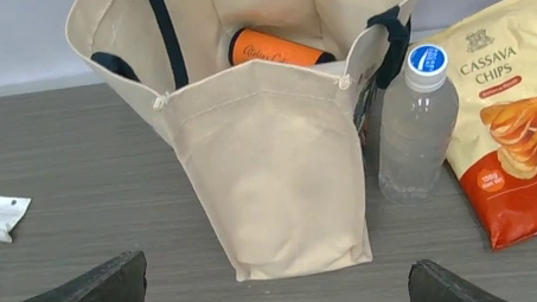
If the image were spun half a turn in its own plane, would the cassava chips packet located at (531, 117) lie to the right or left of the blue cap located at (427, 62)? left
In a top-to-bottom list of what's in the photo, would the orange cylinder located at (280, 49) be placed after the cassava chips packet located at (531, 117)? no
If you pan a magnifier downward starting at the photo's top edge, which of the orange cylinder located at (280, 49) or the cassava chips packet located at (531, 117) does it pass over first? the orange cylinder
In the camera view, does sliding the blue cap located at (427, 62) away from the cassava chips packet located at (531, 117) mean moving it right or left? left
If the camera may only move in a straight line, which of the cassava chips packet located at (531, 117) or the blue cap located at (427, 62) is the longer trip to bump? the cassava chips packet
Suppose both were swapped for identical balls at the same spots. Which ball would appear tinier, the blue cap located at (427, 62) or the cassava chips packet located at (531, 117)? the cassava chips packet
